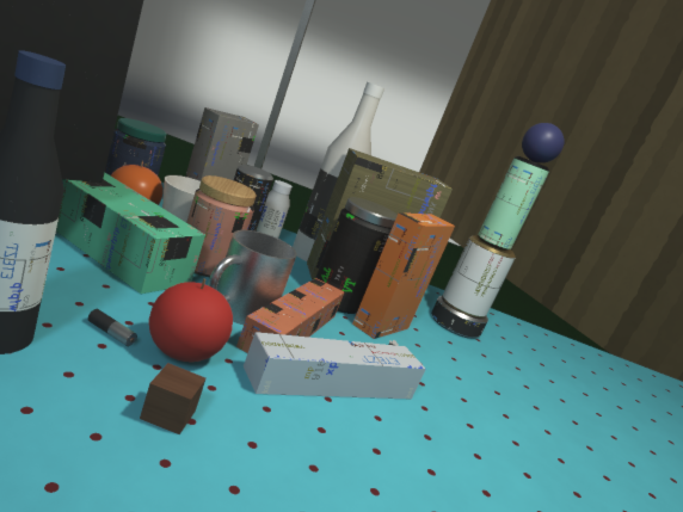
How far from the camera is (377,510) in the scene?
422 mm

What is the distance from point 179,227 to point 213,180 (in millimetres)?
90

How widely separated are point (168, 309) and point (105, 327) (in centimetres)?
7.3

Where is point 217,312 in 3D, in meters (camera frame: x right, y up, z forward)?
(-0.113, -0.051, 0.492)

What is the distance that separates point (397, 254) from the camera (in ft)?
2.261

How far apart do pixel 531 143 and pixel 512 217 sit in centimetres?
10.7

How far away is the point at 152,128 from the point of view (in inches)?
34.63

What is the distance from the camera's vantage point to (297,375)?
0.517 metres

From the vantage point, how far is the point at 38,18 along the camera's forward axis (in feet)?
1.565

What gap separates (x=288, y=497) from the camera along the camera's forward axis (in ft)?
1.313

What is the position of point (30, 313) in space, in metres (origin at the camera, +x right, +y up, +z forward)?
(-0.253, -0.047, 0.434)

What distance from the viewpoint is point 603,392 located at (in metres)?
0.842

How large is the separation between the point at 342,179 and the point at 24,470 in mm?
585

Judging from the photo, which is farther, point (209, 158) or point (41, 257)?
point (209, 158)

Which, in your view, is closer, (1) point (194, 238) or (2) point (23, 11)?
(2) point (23, 11)

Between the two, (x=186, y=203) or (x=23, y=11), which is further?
(x=186, y=203)

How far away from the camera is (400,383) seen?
0.584m
